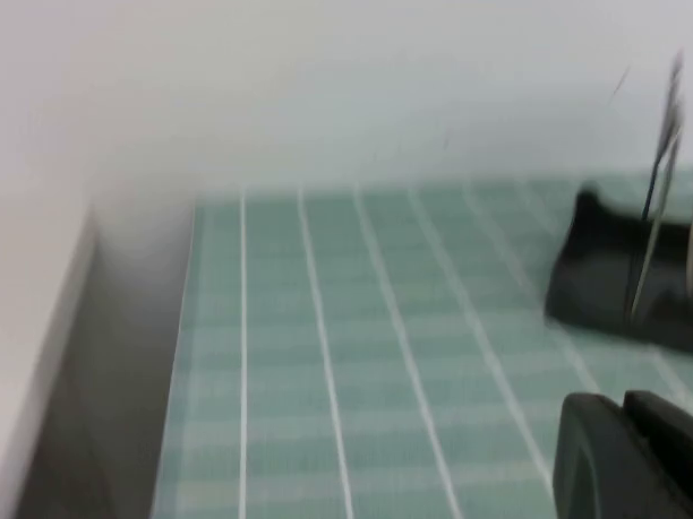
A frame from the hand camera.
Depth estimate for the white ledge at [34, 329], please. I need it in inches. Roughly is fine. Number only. 18
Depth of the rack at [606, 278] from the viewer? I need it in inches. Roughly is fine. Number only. 20
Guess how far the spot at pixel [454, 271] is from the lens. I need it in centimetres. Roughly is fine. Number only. 50
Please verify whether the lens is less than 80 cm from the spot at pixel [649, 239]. yes
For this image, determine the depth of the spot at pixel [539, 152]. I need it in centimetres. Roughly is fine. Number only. 61
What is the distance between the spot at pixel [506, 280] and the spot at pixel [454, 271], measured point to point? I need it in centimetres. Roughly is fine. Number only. 4
